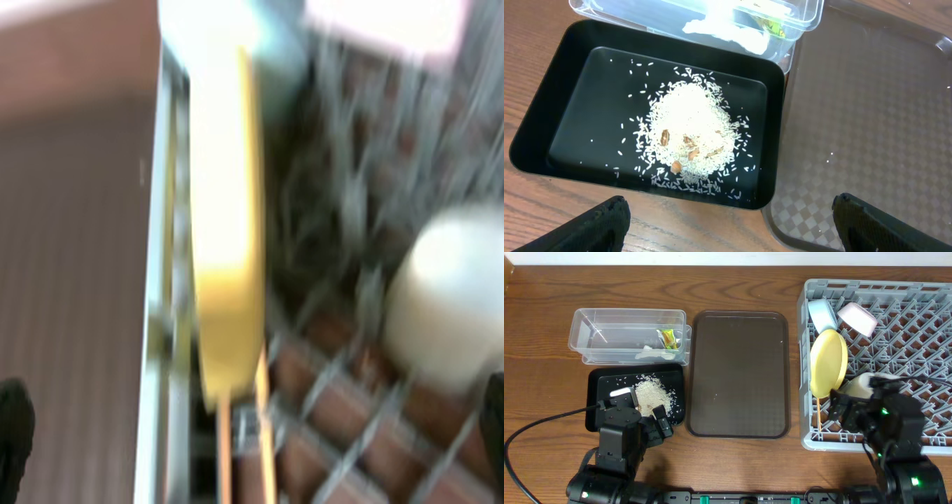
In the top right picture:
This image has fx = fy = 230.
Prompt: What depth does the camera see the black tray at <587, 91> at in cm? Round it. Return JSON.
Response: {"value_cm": 29}

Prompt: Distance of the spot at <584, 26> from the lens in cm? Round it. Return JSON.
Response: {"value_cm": 28}

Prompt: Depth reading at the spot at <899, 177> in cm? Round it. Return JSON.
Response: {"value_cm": 32}

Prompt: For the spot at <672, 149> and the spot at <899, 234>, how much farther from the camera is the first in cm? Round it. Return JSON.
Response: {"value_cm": 22}

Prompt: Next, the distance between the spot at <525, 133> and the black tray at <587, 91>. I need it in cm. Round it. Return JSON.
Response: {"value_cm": 8}

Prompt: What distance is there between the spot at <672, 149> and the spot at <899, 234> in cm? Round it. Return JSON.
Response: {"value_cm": 25}

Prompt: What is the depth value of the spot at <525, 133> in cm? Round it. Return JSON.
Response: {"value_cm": 23}

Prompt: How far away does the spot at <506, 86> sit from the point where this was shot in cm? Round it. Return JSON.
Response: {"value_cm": 28}

